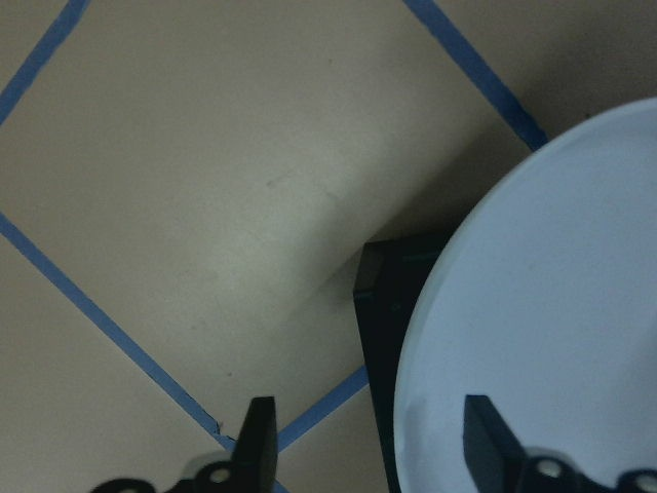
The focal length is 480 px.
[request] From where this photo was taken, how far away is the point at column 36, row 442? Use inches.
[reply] 12.2 in.
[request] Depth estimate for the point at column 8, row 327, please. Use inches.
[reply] 11.3 in.
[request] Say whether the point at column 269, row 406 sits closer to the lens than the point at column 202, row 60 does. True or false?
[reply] True.
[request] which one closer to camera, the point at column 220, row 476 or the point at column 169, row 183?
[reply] The point at column 220, row 476.
